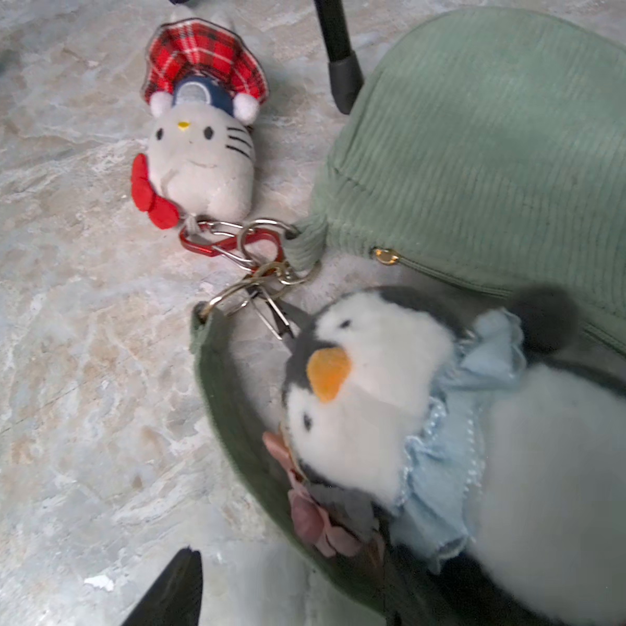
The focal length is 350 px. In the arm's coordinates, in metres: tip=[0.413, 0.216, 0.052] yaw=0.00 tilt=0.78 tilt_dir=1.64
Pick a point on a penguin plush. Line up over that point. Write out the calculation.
Penguin plush: at (481, 466)
Where the gripper would land: (306, 500)
Offset right in the picture ~ 0.042 m
Offset up in the picture ~ 0.013 m
Picture right, in the arm's axes = (cos(yaw), sin(yaw)) = (cos(0.00), sin(0.00)) = (1.000, 0.000)
Picture up, in the arm's axes = (-sin(yaw), cos(yaw)) = (0.000, 1.000)
Move = offset right * picture right + offset up * picture up = 0.042 * (1.000, 0.000) + 0.013 * (0.000, 1.000) = (0.042, 0.013) m
New position = tip + move = (0.413, 0.216) + (0.042, 0.013) = (0.455, 0.229) m
Distance to move = sqrt(0.042**2 + 0.013**2) = 0.044 m
Already lined up (within 0.02 m)? 0.044 >= 0.02, so no
